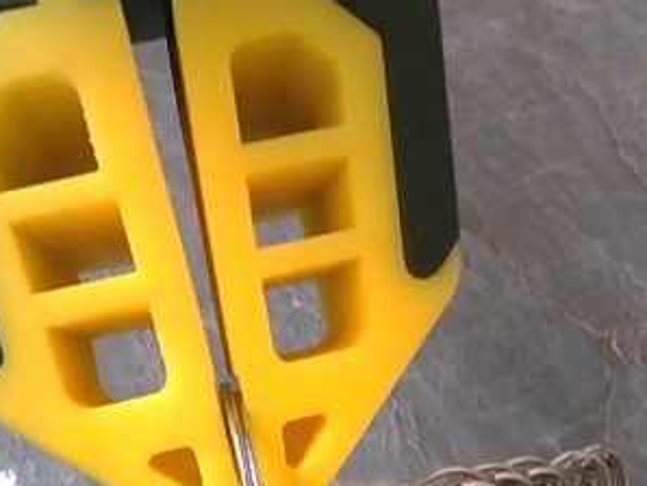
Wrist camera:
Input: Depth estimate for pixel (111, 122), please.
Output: I'd say 3.2 in.
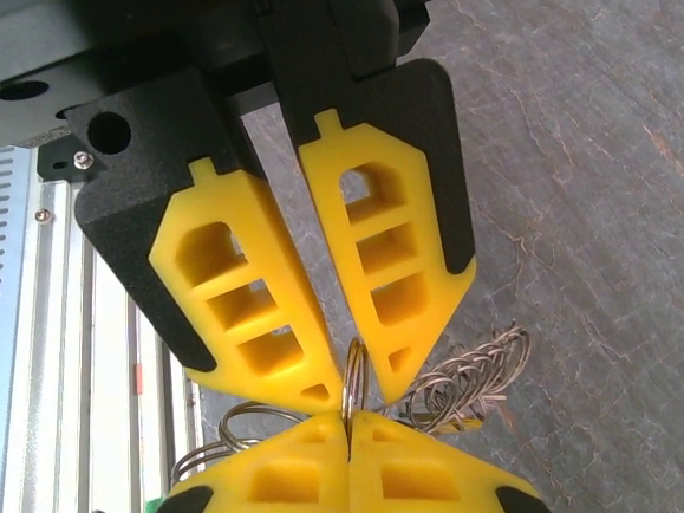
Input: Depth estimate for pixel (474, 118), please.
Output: I'd say 15.2 in.
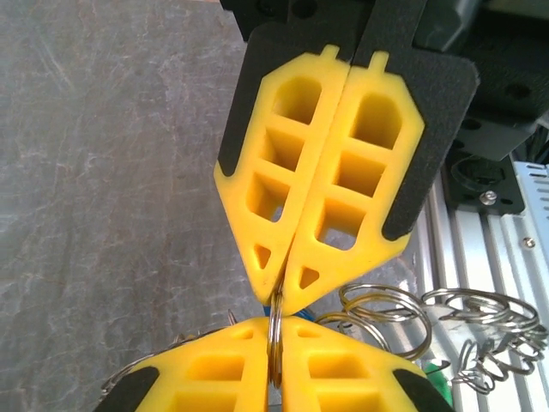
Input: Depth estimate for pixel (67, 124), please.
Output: I'd say 15.2 in.
